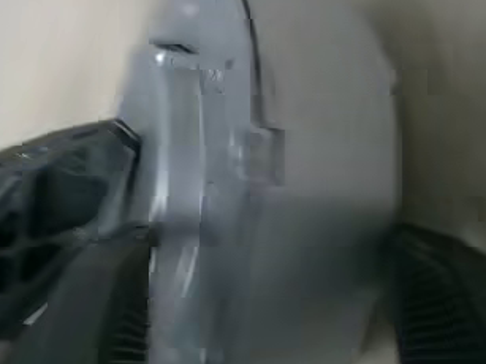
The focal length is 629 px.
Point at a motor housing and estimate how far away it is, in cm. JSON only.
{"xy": [318, 189], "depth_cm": 8.9}
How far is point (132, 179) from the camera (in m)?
0.120
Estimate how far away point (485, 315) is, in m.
0.071
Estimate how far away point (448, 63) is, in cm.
10.0
